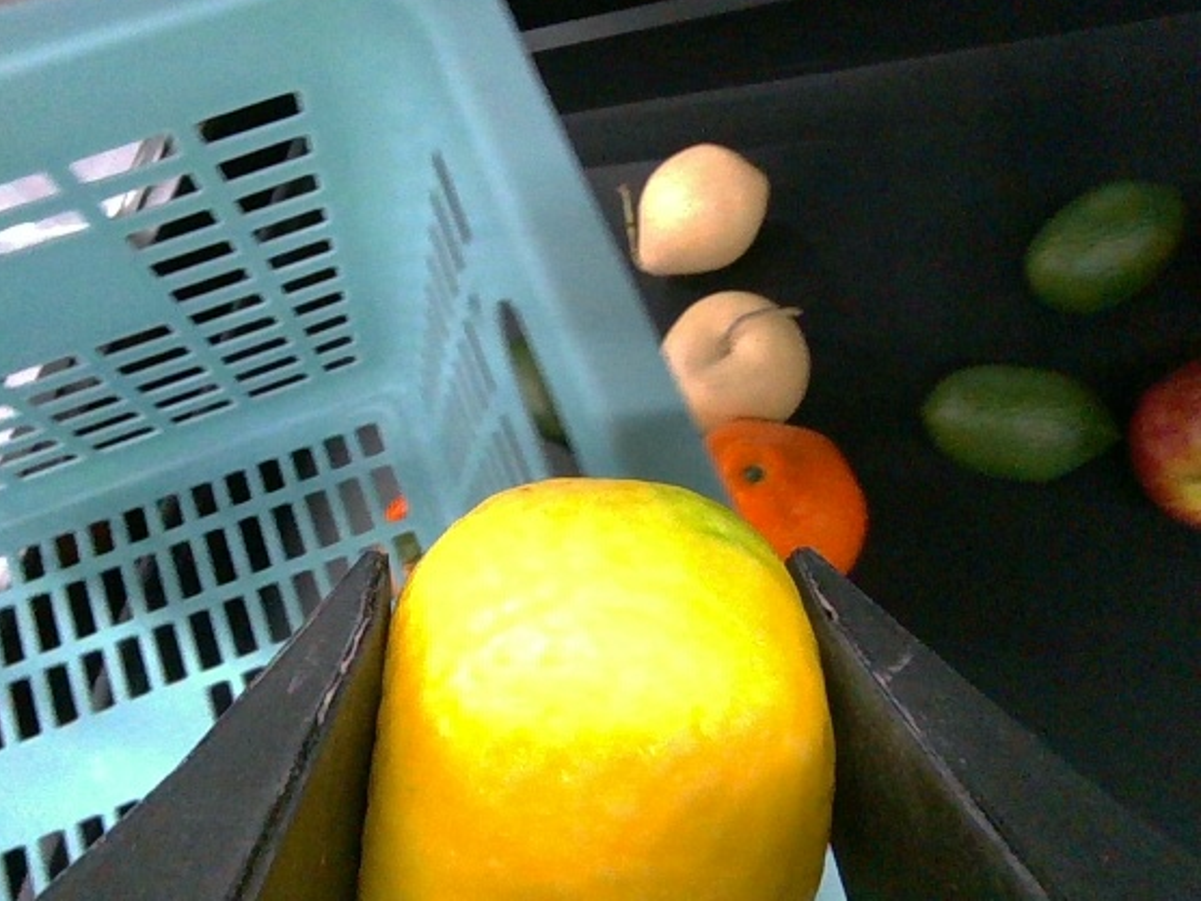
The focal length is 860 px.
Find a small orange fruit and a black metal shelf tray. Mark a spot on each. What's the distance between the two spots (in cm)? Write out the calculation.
Small orange fruit: at (787, 491), depth ≈ 40.5 cm
Black metal shelf tray: at (1029, 124), depth ≈ 53.0 cm
Offset across the image ≈ 28.7 cm
Depth offset = 53.0 − 40.5 = 12.5 cm
Total distance = √(offset across the image² + depth offset²) = √(28.7² + 12.5²) = 31.3 cm
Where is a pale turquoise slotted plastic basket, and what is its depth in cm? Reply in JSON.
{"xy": [143, 297], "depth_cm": 24.9}
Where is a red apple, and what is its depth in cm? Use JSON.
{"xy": [1169, 437], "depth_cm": 37.1}
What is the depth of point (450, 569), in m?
0.086
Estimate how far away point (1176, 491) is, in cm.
37.4
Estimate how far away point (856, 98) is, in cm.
59.7
